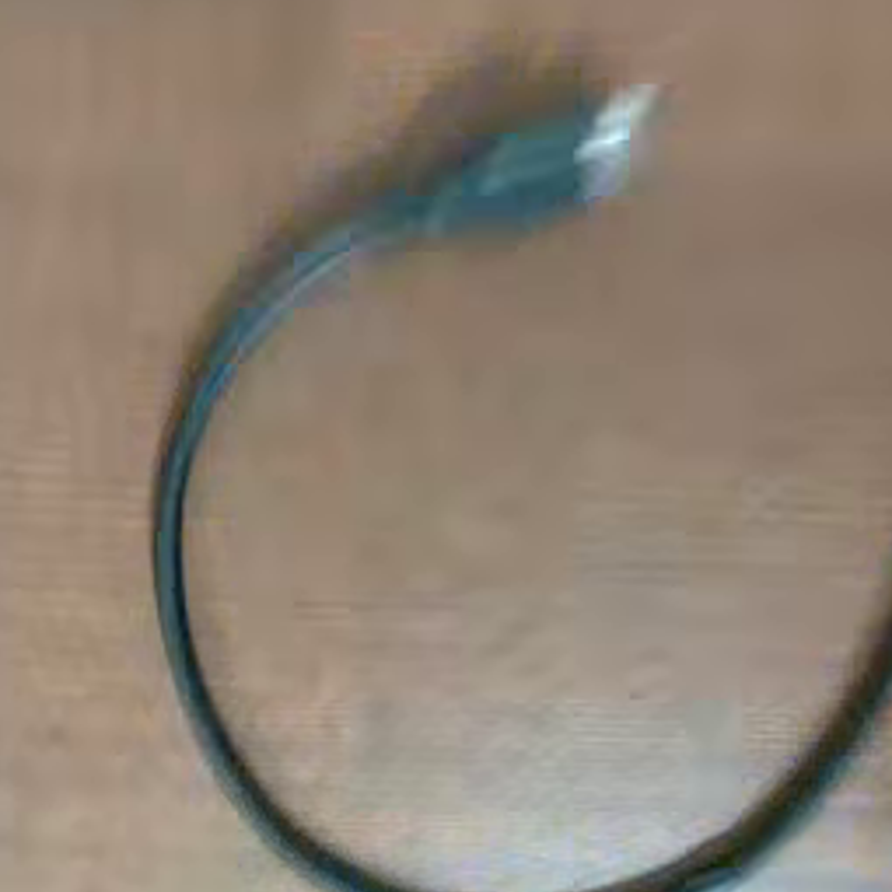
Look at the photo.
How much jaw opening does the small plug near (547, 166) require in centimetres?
1.9 cm
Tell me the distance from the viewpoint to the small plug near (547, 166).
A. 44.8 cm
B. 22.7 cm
B.
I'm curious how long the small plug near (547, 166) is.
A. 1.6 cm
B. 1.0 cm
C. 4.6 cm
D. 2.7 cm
C.
